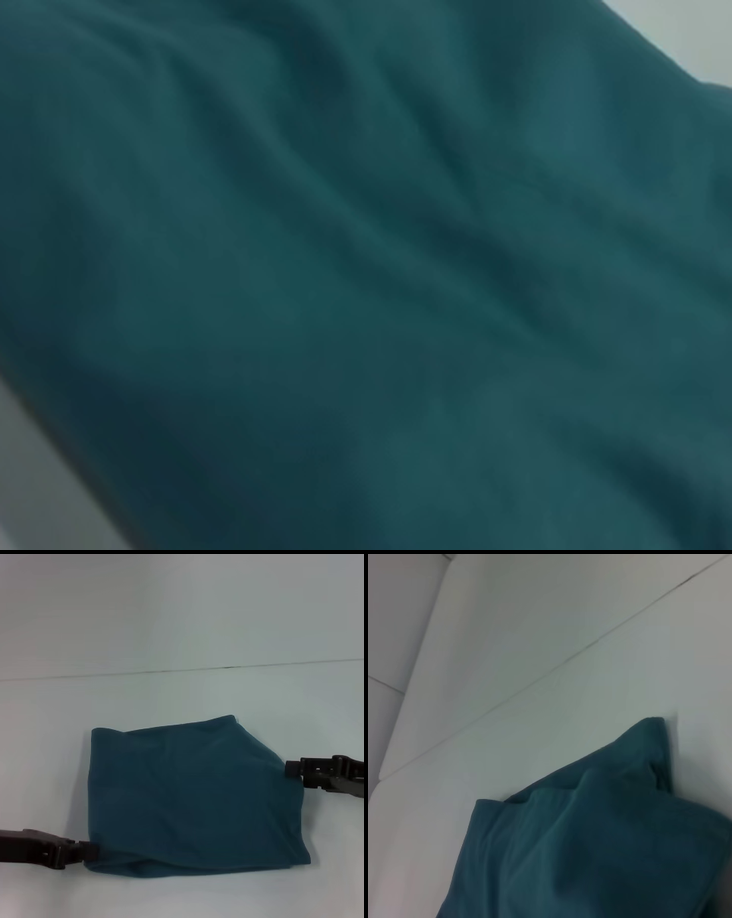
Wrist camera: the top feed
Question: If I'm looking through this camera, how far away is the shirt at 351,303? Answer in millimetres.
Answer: 240 mm

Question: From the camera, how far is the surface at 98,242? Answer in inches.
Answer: 8.2 in

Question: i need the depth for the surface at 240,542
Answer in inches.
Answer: 7.9 in

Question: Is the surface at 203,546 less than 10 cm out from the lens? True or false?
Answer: false

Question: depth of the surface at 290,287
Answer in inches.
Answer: 9.1 in

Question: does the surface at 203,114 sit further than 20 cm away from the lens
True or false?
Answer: true

